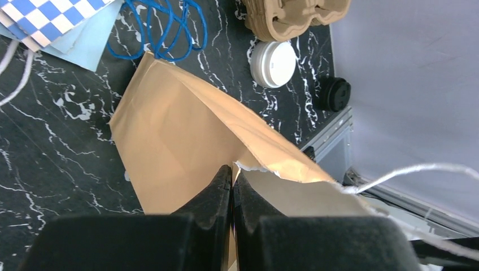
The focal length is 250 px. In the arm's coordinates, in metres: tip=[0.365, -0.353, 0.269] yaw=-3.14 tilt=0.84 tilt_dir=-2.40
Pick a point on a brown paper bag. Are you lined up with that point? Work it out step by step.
Brown paper bag: pixel (187, 131)
Going straight down, the gripper lands at: (125, 106)
Offset right in the image ≈ -0.004 m
Offset up in the image ≈ 0.012 m, after correcting for the viewing angle (in raw pixels, the point is below the landing spot)
Image right, in the arm's axes = (cos(yaw), sin(yaw)) = (cos(-3.14), sin(-3.14)) = (-1.000, -0.002)
Image up, in the arm's axes = (-sin(yaw), cos(yaw)) = (0.002, -1.000)
Move = offset right * image right + offset up * image up = -0.004 * (-1.000, -0.002) + 0.012 * (0.002, -1.000) = (0.004, -0.012) m
Goal = tip + move = (0.365, -0.353) + (0.004, -0.012) = (0.369, -0.365) m
Distance to move = sqrt(0.004^2 + (-0.012)^2) = 0.013 m
Lined up (within 0.02 m)? 0.013 < 0.02, so yes
